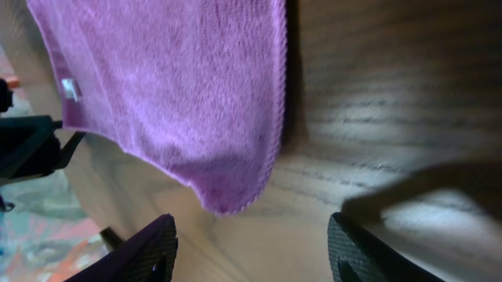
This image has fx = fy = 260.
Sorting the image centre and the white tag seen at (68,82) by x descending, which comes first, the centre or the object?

the centre

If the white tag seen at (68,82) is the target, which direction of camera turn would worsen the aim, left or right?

right

